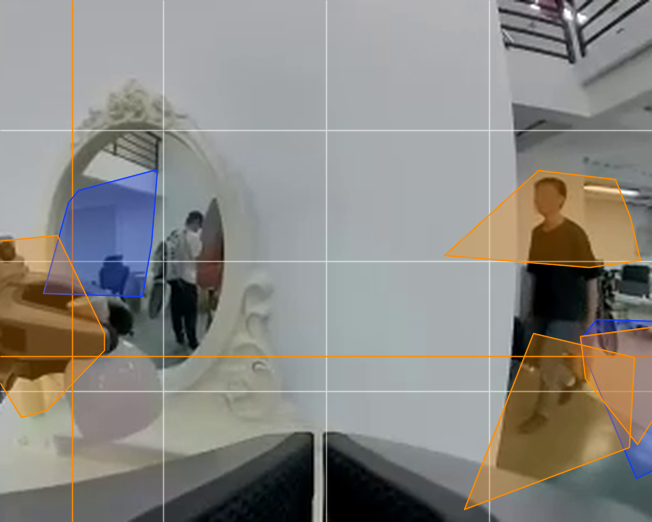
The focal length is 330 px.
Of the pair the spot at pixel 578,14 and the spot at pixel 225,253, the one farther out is the spot at pixel 578,14.
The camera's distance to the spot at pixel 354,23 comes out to 28.6 in.
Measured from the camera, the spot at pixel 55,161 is 27.2 in away.
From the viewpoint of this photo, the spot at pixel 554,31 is 96.8 in away.
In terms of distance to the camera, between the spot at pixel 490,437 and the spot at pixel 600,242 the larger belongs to the spot at pixel 600,242.
